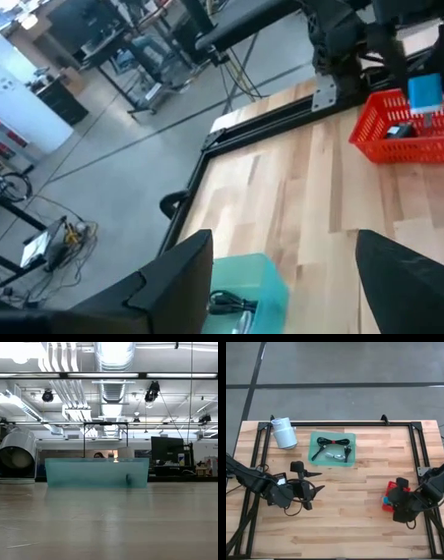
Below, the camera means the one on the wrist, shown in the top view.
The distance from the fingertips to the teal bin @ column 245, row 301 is 36cm.
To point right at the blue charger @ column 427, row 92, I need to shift 18cm right and 3cm up.
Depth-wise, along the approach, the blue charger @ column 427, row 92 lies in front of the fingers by 29cm.
